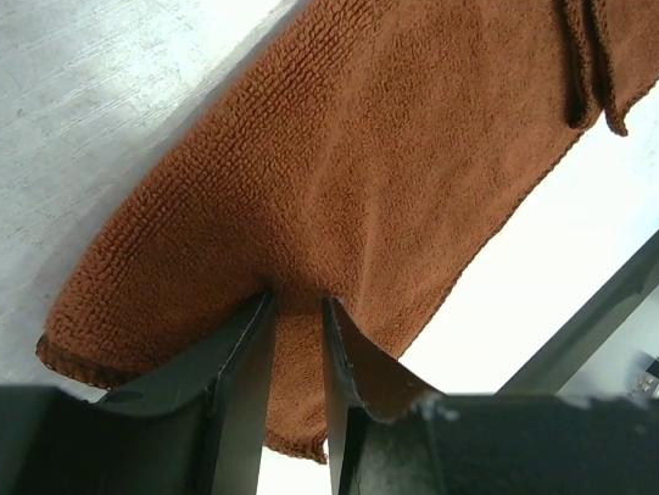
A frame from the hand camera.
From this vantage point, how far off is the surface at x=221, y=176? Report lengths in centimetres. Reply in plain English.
The camera is separated from the surface at x=221, y=176 by 11.2 centimetres.
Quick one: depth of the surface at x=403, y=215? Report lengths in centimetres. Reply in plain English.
The camera is separated from the surface at x=403, y=215 by 16.6 centimetres.
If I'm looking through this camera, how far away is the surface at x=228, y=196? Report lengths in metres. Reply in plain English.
Seen from the camera, the surface at x=228, y=196 lies at a depth of 0.116 metres.
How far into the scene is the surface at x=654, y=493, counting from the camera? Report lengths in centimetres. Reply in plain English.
Looking through the camera, the surface at x=654, y=493 is about 3.0 centimetres away.
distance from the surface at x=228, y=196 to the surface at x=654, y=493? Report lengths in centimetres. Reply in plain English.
The distance from the surface at x=228, y=196 to the surface at x=654, y=493 is 10.1 centimetres.
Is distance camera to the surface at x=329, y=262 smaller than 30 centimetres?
Yes.
